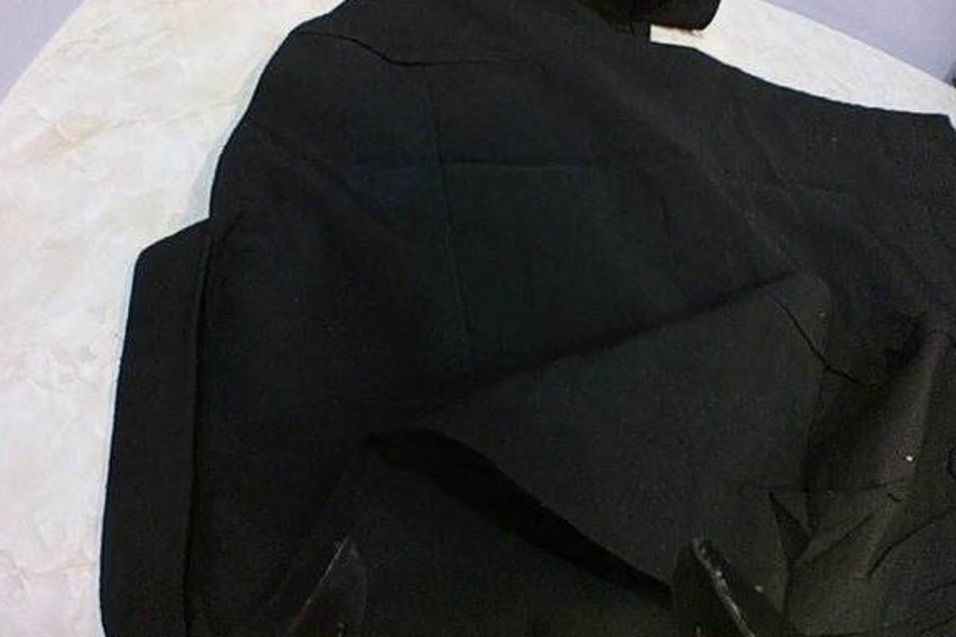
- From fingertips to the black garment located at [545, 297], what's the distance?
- 13.9cm away.
